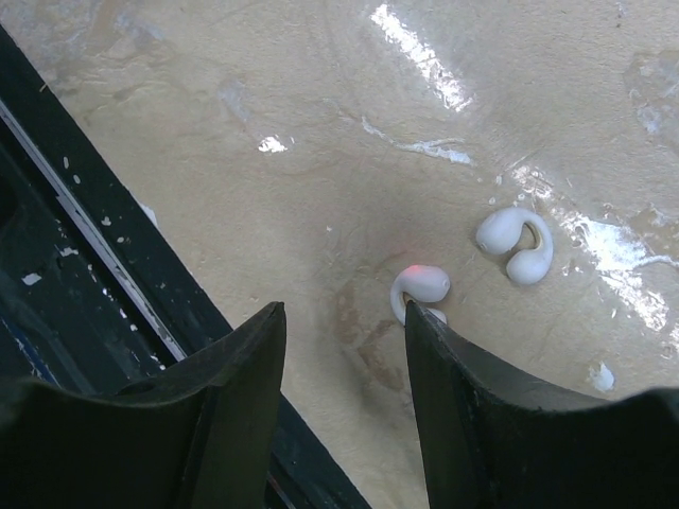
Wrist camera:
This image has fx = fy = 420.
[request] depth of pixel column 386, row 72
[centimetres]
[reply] Approximately 16.1 centimetres
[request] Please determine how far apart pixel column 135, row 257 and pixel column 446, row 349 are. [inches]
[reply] Approximately 6.5 inches
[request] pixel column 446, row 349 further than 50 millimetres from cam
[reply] Yes
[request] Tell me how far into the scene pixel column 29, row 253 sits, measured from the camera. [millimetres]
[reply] Approximately 214 millimetres
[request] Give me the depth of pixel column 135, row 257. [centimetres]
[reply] Approximately 20.2 centimetres
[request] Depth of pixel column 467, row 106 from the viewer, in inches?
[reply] Approximately 6.1 inches
